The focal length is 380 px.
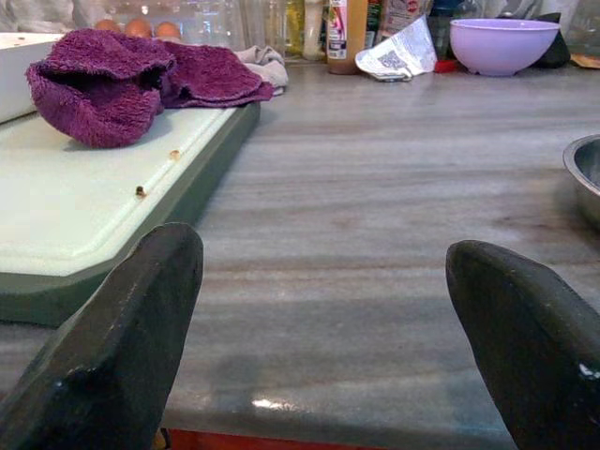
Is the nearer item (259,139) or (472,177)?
(472,177)

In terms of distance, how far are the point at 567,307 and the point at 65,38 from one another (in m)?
0.326

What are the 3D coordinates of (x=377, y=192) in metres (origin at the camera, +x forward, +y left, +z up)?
(0.239, -0.046, 0.019)

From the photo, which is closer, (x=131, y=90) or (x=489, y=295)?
(x=489, y=295)

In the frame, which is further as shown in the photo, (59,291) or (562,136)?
(562,136)

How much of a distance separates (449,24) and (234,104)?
1.428 feet

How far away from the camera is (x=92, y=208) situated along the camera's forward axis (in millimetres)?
180

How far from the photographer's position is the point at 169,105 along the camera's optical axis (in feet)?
1.064

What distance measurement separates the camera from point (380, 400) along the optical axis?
121mm

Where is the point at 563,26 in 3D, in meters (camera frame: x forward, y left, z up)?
(0.601, -0.413, 0.310)

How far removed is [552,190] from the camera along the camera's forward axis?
238mm

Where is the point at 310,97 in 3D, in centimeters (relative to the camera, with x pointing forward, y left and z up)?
(43.9, -0.7, 14.4)

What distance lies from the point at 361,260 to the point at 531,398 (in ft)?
0.383

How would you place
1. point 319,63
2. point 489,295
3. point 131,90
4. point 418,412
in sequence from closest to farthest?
point 489,295 < point 418,412 < point 131,90 < point 319,63

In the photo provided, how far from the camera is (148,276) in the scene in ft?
0.232

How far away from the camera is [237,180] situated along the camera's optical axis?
0.836ft

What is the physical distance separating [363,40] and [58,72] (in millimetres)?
407

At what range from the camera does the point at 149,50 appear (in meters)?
0.329

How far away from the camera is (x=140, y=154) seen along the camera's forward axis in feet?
0.787

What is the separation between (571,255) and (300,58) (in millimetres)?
564

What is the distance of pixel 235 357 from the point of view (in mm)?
135

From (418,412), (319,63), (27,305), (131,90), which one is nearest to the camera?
(418,412)

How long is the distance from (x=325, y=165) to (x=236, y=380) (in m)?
0.179
